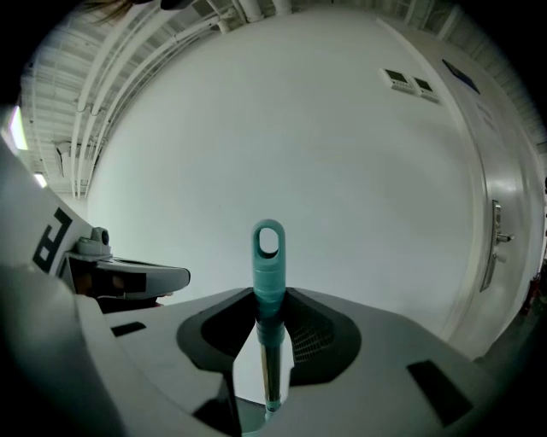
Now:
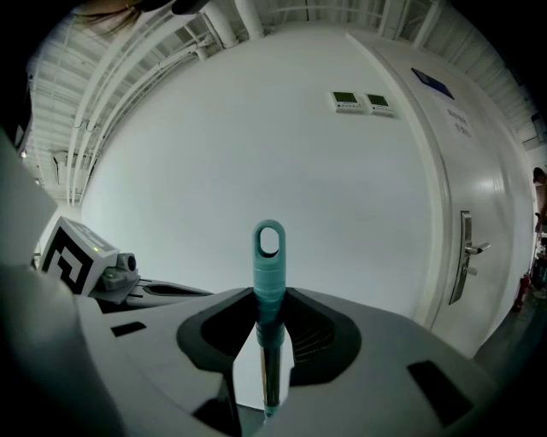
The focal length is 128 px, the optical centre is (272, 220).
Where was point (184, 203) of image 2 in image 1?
[217, 171]
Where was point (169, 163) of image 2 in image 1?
[194, 127]
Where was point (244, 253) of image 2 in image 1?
[309, 231]
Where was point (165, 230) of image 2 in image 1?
[187, 208]
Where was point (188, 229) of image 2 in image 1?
[223, 203]
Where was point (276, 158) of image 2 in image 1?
[344, 120]
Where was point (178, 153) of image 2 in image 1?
[207, 115]
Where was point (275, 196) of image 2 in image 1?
[349, 161]
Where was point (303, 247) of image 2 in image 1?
[381, 223]
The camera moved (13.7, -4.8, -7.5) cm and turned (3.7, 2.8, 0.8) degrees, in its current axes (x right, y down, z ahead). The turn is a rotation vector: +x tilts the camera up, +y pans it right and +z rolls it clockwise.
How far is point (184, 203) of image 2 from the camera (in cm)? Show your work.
Match in image 1: (217, 171)
Lens distortion: too large to triangulate
Depth ≈ 38.1 cm
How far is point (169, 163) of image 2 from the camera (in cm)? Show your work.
Match in image 1: (194, 127)
Lens distortion: too large to triangulate
Depth ≈ 40.6 cm
